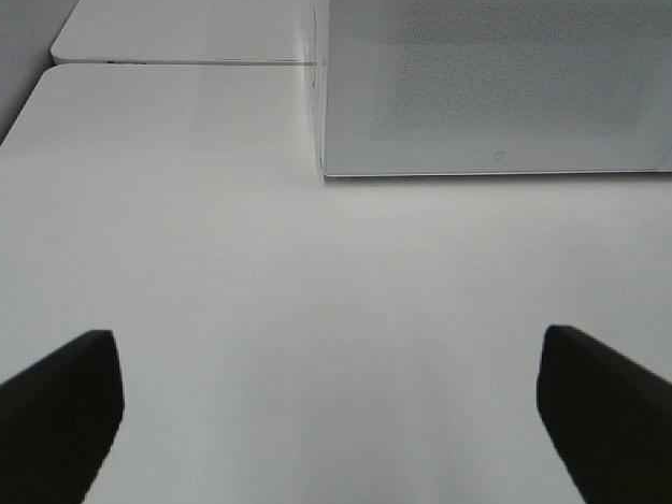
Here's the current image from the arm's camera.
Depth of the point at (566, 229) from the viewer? roughly 47.6 cm
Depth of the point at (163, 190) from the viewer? roughly 50.7 cm
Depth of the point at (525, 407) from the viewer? roughly 36.7 cm
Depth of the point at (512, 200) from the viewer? roughly 50.0 cm
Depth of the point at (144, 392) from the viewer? roughly 37.3 cm
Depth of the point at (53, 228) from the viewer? roughly 47.4 cm
